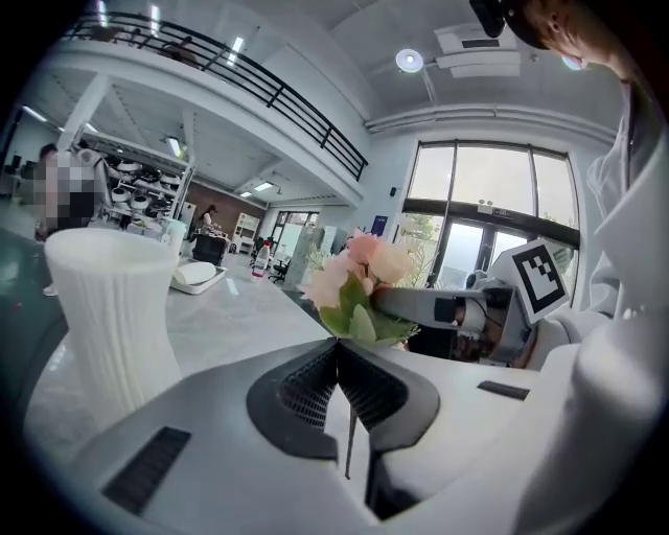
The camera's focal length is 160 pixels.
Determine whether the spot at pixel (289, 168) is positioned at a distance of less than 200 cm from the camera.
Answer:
No
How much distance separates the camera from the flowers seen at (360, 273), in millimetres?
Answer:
155 mm
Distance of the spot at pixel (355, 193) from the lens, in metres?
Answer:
3.641 m
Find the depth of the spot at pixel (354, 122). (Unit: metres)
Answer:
3.326 m
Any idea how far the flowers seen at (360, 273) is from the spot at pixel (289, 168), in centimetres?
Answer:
407.5 cm
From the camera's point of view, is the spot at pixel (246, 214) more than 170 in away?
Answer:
Yes
